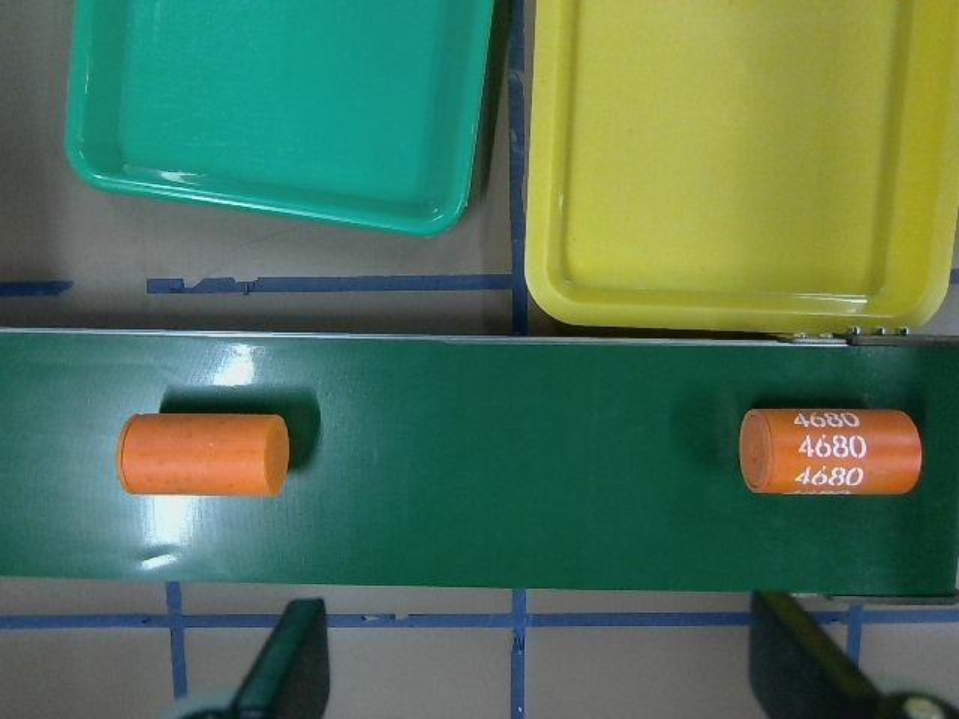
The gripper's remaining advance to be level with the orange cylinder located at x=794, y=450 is 21 centimetres.
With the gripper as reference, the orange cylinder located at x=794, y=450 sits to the right.
